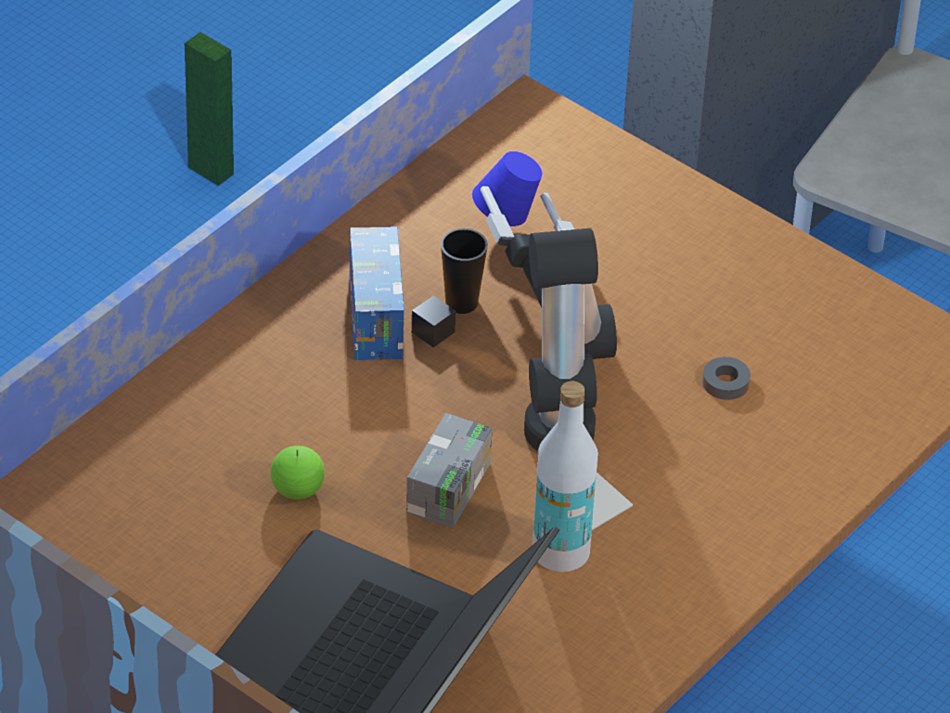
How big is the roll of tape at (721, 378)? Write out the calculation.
Actual size ≈ 6.5 cm
Endpoints: (702, 378), (750, 378)
Size in the image = 750 - 702 = 48 px
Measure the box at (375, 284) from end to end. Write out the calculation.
Actual size ≈ 18.8 cm
Endpoints: (372, 228), (380, 358)
Size in the image = √((380 - 372)² + (358 - 228)²) = 130 px
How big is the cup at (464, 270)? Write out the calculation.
Actual size ≈ 12.0 cm
Endpoints: (464, 228), (464, 313)
Size in the image = 313 - 228 = 85 px
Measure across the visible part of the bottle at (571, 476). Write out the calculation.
Actual size ≈ 7.4 cm
Endpoints: (537, 474), (595, 478)
Size in the image = √((595 - 537)² + (478 - 474)²) = 58 px
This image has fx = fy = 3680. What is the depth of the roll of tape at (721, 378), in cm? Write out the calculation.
Distance = focal length × actual size / size in the image = 3680 × 6.5 / 48 = 498.3 cm
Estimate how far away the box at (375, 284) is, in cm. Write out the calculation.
Distance = focal length × actual size / size in the image = 3680 × 18.8 / 130 = 532.2 cm
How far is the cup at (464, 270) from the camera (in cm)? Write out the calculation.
Distance = focal length × actual size / size in the image = 3680 × 12.0 / 85 = 519.5 cm
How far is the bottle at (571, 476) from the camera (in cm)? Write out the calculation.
Distance = focal length × actual size / size in the image = 3680 × 7.4 / 58 = 469.5 cm
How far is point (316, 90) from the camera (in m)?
6.810
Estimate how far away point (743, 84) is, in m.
6.057
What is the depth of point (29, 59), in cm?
684.5
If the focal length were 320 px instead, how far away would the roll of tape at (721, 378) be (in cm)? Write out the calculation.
Distance = focal length × actual size / size in the image = 320 × 6.5 / 48 = 43.3 cm
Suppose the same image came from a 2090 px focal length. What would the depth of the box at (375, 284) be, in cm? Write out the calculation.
Distance = focal length × actual size / size in the image = 2090 × 18.8 / 130 = 302.2 cm
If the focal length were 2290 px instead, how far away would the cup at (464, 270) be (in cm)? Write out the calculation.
Distance = focal length × actual size / size in the image = 2290 × 12.0 / 85 = 323.3 cm
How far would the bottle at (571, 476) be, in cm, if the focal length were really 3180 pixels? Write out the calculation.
Distance = focal length × actual size / size in the image = 3180 × 7.4 / 58 = 405.7 cm
